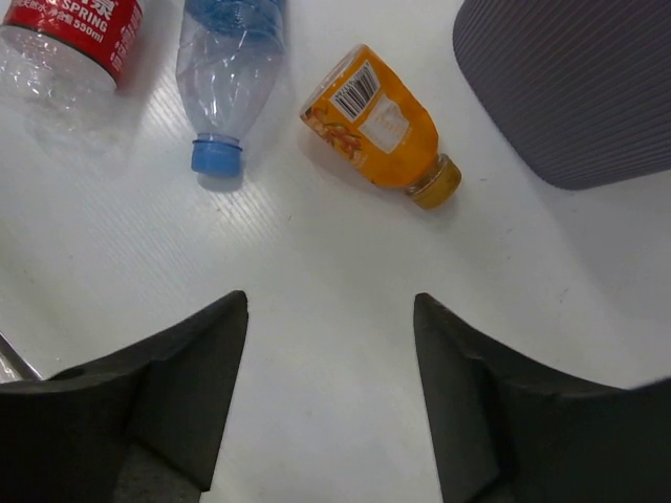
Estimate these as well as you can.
In the camera image, is the red label up or down from the orange bottle?
(A) down (B) up
Answer: B
To put the orange bottle where the red label is, should it go right or left in the photo?
(A) right (B) left
Answer: B
Would the fingertips end up beyond the orange bottle if the gripper moved forward exactly 8.7 centimeters?
(A) No (B) Yes
Answer: A
